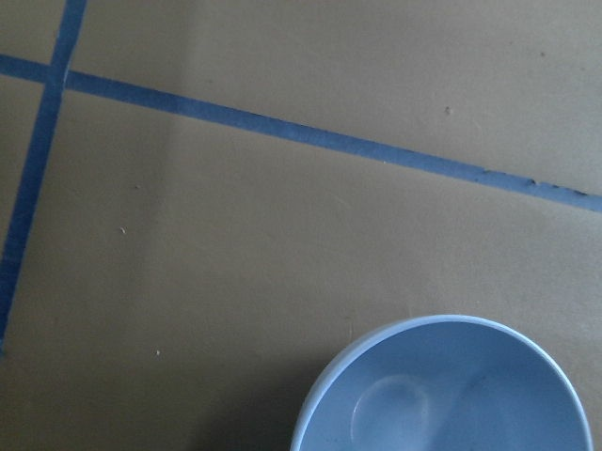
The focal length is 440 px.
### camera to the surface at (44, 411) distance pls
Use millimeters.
Close to 211 millimeters.

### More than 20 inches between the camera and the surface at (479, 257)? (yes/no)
no

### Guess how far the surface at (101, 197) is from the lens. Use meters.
It's roughly 0.220 meters from the lens.

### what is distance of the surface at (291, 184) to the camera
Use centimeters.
The camera is 23.5 centimeters from the surface at (291, 184).

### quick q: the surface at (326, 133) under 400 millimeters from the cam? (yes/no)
yes

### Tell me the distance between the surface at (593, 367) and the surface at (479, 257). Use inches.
Best guess: 3.8 inches.

